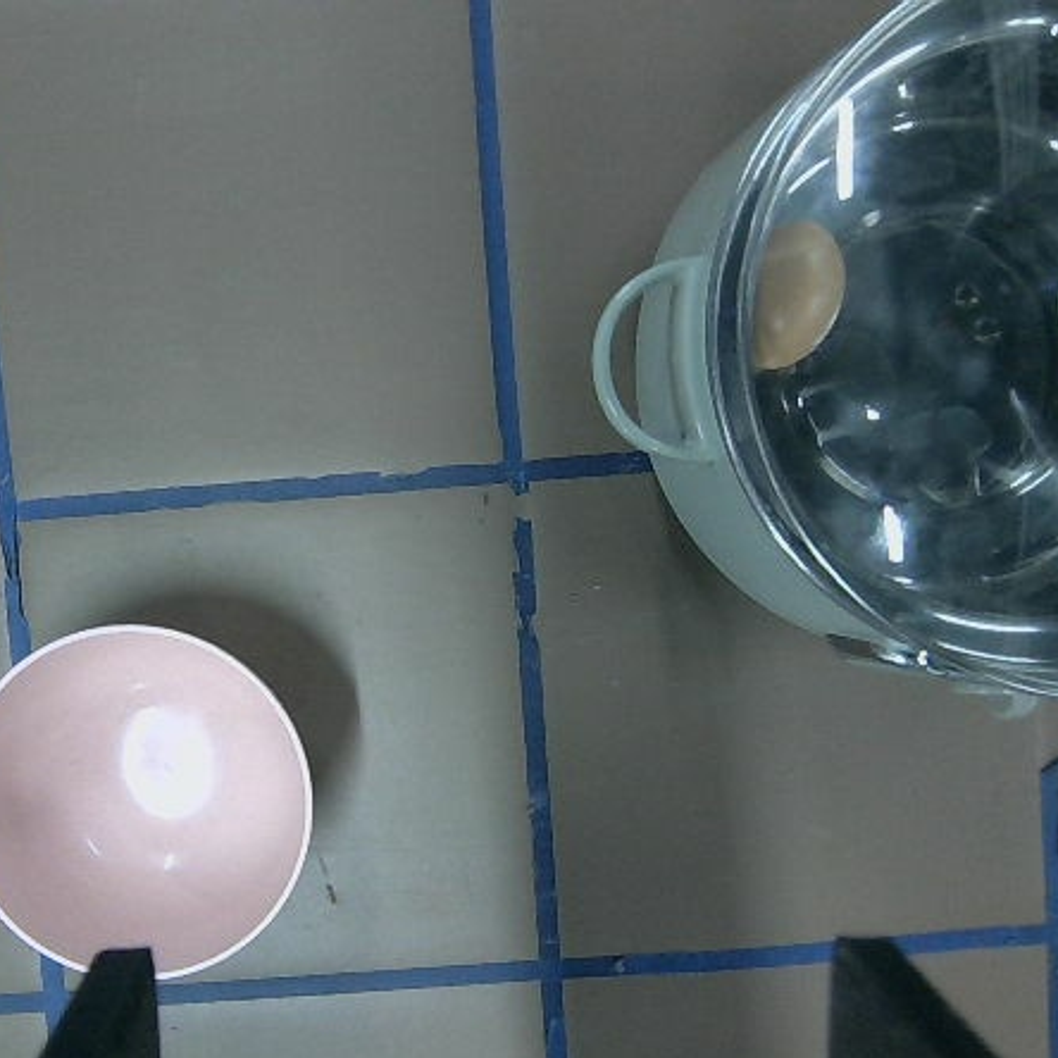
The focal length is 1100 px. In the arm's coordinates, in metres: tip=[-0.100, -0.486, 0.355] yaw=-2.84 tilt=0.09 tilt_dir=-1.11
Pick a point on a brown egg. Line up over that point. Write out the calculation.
Brown egg: pixel (804, 275)
Spot straight below the gripper: (444, 680)
Gap right in the image ≈ 0.142 m
Gap up in the image ≈ 0.165 m
Image right, in the arm's axes = (cos(yaw), sin(yaw)) = (cos(-2.84), sin(-2.84)) = (-0.955, -0.297)
Image up, in the arm's axes = (-sin(yaw), cos(yaw)) = (0.297, -0.955)
Move = gap right × image right + gap up × image up = 0.142 × (-0.955, -0.297) + 0.165 × (0.297, -0.955) = (-0.087, -0.200) m
Target = tip + move = (-0.100, -0.486) + (-0.087, -0.200) = (-0.187, -0.686) m
Distance to move = √((-0.087)² + (-0.200)²) = 0.218 m
Lined up before the move (within 0.02 m)? 0.218 ≥ 0.02, so no
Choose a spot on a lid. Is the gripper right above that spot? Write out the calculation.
Lid: pixel (942, 439)
Spot straight below the gripper: (444, 680)
Gap right in the image ≈ 0.210 m
Gap up in the image ≈ 0.103 m
Image right, in the arm's axes = (cos(yaw), sin(yaw)) = (cos(-2.84), sin(-2.84)) = (-0.955, -0.297)
Image up, in the arm's axes = (-sin(yaw), cos(yaw)) = (0.297, -0.955)
Move = gap right × image right + gap up × image up = 0.210 × (-0.955, -0.297) + 0.103 × (0.297, -0.955) = (-0.170, -0.161) m
Target = tip + move = (-0.100, -0.486) + (-0.170, -0.161) = (-0.270, -0.647) m
Distance to move = √((-0.170)² + (-0.161)²) = 0.234 m
Lined up (within 0.02 m)? 0.234 ≥ 0.02, so no
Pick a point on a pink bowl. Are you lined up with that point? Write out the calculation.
Pink bowl: pixel (132, 787)
Spot straight below the gripper: (444, 680)
Gap right in the image ≈ -0.147 m
Gap up in the image ≈ -0.046 m
Image right, in the arm's axes = (cos(yaw), sin(yaw)) = (cos(-2.84), sin(-2.84)) = (-0.955, -0.297)
Image up, in the arm's axes = (-sin(yaw), cos(yaw)) = (0.297, -0.955)
Move = gap right × image right + gap up × image up = -0.147 × (-0.955, -0.297) + (-0.046) × (0.297, -0.955) = (0.127, 0.088) m
Target = tip + move = (-0.100, -0.486) + (0.127, 0.088) = (0.027, -0.398) m
Distance to move = √(0.127² + 0.088²) = 0.155 m
Lined up (within 0.02 m)? 0.155 ≥ 0.02, so no
